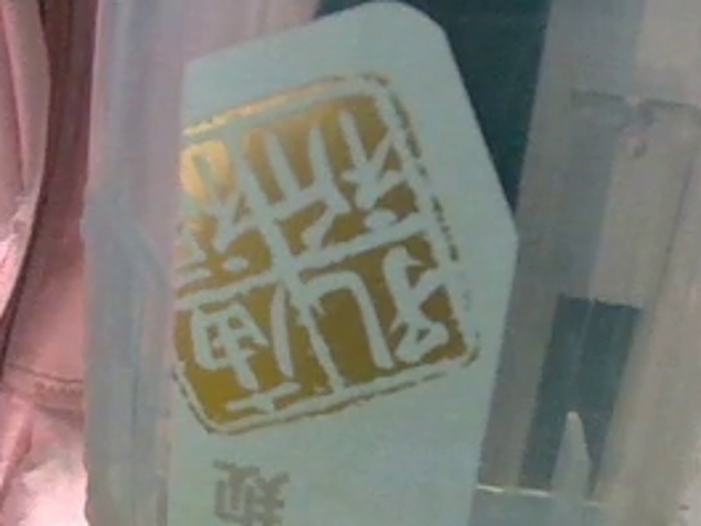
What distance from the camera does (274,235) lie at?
0.264 feet

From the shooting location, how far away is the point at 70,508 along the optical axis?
0.812 feet

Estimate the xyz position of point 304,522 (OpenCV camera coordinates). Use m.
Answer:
(-0.004, 0.021, 0.084)

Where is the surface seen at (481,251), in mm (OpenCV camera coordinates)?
(10, -1, 81)

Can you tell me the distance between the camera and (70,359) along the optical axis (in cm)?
22.9

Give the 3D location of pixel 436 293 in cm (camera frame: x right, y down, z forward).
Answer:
(0.7, 0.2, 8.1)

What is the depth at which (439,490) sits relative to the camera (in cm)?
8.3

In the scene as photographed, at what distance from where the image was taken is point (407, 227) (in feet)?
0.26

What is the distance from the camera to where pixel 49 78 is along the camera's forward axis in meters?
0.22

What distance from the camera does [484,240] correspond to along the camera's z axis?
0.08 meters

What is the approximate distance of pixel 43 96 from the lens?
0.21m

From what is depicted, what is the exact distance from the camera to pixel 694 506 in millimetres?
219
